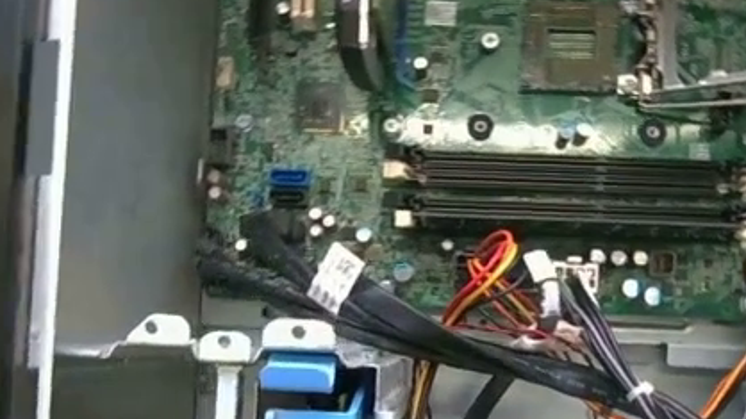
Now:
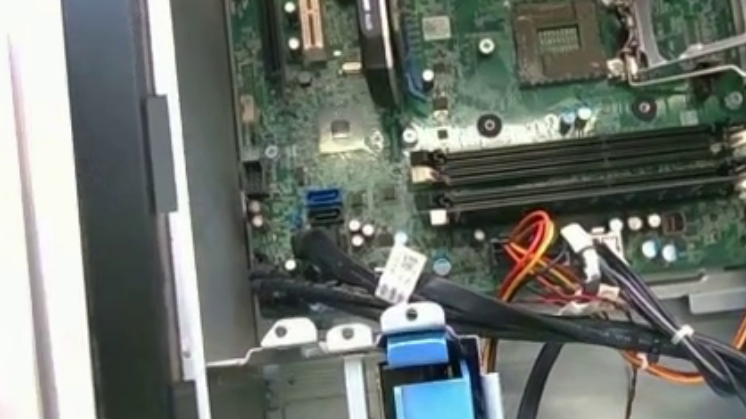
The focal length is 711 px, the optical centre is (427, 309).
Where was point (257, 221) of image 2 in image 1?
[214, 193]
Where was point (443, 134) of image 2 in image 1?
[428, 129]
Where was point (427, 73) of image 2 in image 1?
[420, 61]
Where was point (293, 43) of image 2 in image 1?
[282, 8]
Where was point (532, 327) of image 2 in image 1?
[472, 357]
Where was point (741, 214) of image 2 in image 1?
[739, 266]
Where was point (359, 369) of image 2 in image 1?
[234, 384]
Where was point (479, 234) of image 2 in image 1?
[447, 243]
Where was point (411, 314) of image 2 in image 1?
[298, 332]
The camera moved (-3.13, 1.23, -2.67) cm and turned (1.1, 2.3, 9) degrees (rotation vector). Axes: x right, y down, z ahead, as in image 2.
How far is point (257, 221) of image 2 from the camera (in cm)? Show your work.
Match in image 1: (214, 193)
Lens distortion: small
With the camera's turn undone = (214, 193) rotated by (-1.1, -2.3, -9) degrees = (168, 243)
Shift in x = 168 − 257 = -89 px
Pixels from centre = 168 − 427 = -259 px
Depth = (focal length × move right − pixels from centre × move ahead) ÷ shift = (711 × (-3.13) − (-259) × (-2.67)) ÷ (-89) = (-2225.43 − 691.53) ÷ (-89) = -2916.96 ÷ (-89) = 32.8 cm
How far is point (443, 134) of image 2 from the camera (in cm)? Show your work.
Match in image 1: (428, 129)
Lens distortion: small
With the camera's turn undone = (428, 129) rotated by (-1.1, -2.3, -9) degrees = (373, 147)
Shift in x = 373 − 443 = -70 px
Pixels from centre = 373 − 427 = -54 px
Depth = (focal length × move right − pixels from centre × move ahead) ÷ shift = (711 × (-3.13) − (-54) × (-2.67)) ÷ (-70) = (-2225.43 − 144.18) ÷ (-70) = -2369.61 ÷ (-70) = 33.9 cm
